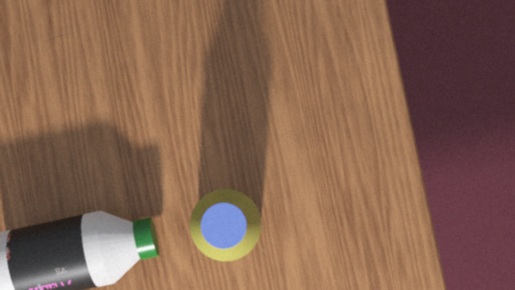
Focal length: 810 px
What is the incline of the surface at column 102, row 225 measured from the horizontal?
50°.

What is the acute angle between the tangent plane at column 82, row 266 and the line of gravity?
69°.

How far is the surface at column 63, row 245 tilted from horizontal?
16°.

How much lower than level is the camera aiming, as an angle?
85°.

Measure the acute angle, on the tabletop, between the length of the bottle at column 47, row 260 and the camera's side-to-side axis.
12°.

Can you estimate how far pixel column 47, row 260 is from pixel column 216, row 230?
134 millimetres.

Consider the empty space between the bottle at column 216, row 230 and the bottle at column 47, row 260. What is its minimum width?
31 millimetres.

